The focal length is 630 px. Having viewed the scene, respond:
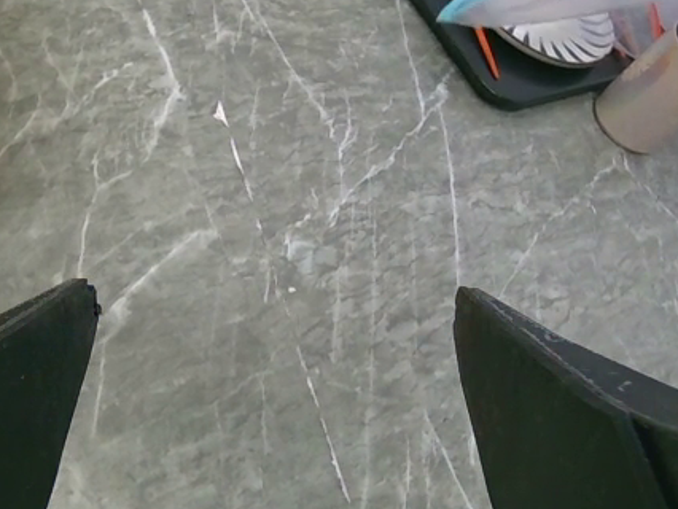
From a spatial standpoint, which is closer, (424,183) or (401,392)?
(401,392)

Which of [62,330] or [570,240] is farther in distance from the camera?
[570,240]

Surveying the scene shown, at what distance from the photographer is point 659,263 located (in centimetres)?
61.4

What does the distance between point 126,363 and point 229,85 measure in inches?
10.07

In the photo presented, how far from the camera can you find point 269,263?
0.458m

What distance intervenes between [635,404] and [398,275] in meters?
0.412

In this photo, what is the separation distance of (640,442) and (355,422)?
367mm

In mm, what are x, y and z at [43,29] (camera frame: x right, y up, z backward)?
(-239, 182, -480)

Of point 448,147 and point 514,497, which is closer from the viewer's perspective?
point 514,497

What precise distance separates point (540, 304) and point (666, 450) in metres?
0.486

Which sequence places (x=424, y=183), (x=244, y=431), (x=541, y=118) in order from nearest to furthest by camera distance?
(x=244, y=431), (x=424, y=183), (x=541, y=118)

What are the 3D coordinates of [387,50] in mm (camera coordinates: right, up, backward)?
(48, 204, -616)

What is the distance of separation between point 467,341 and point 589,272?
475mm

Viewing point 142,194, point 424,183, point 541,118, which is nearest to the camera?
point 142,194

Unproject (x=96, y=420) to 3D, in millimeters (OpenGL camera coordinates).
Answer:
(-145, -99, -366)

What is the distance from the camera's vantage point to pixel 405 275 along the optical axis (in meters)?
0.497

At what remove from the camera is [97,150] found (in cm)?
44.8

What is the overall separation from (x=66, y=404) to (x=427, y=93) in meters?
0.533

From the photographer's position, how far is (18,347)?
10.6 cm

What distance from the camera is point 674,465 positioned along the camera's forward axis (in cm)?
6.6

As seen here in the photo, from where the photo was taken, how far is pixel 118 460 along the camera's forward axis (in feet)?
1.185

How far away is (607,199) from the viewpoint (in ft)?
2.065

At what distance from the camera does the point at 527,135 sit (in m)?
0.632
